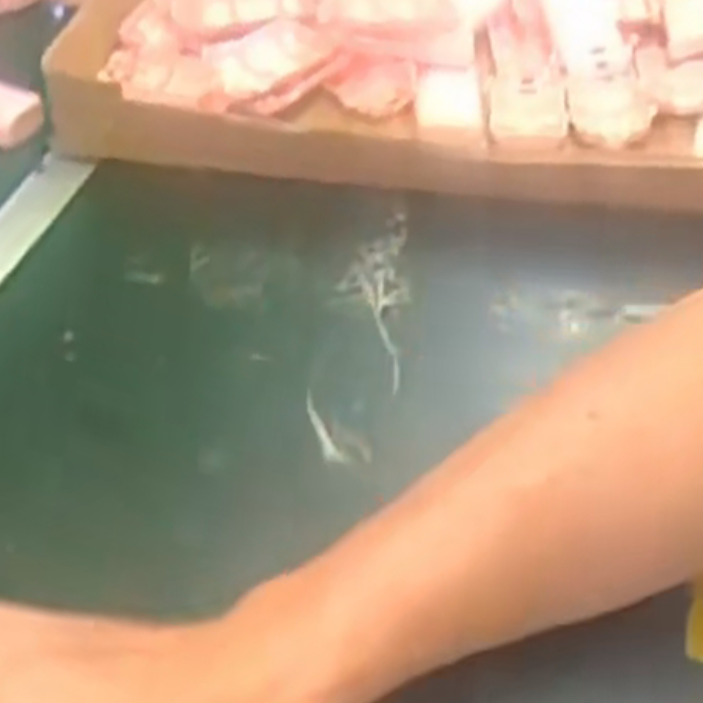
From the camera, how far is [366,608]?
1.257 feet

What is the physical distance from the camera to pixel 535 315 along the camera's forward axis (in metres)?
0.611

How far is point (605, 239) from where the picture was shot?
27.14 inches

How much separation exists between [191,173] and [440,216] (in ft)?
0.487

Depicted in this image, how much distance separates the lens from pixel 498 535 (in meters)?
0.388

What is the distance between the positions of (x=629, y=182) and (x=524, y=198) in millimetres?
57

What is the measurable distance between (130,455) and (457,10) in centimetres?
43.0

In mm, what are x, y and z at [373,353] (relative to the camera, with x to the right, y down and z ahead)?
(11, 1, 583)

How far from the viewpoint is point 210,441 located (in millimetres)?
533

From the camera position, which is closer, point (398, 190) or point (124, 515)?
point (124, 515)

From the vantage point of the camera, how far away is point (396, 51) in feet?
2.614

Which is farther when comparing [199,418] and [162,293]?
[162,293]

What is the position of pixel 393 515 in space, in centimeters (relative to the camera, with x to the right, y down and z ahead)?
(1.5, 5.7, 42.0)

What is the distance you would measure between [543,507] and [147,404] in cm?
23.1

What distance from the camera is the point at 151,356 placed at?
1.922 feet

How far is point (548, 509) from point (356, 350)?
0.203 m

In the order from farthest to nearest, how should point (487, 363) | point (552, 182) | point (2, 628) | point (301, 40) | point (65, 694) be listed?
1. point (301, 40)
2. point (552, 182)
3. point (487, 363)
4. point (2, 628)
5. point (65, 694)

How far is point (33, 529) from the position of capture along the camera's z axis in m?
0.500

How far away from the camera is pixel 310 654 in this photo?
381 millimetres

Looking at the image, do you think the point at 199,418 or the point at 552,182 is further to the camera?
the point at 552,182

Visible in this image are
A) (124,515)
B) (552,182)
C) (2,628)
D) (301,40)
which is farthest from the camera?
(301,40)

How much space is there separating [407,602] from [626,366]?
0.360 feet

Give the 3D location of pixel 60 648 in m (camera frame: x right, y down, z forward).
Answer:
(-0.094, 0.096, 0.387)
